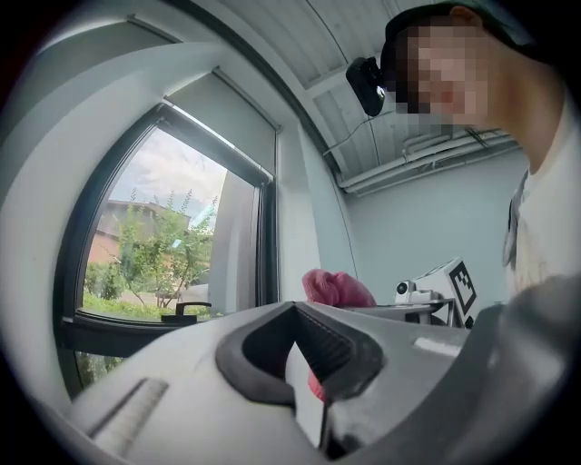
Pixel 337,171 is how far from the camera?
1.86 m

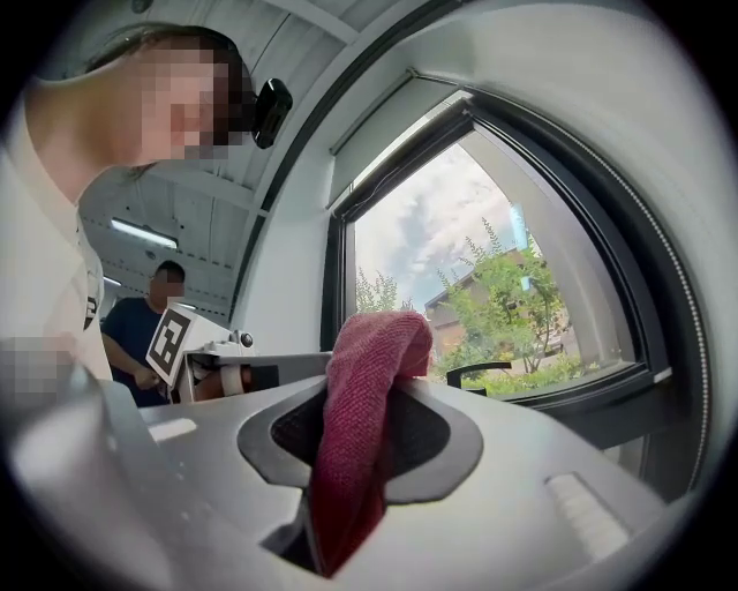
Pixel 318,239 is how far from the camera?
0.69 m

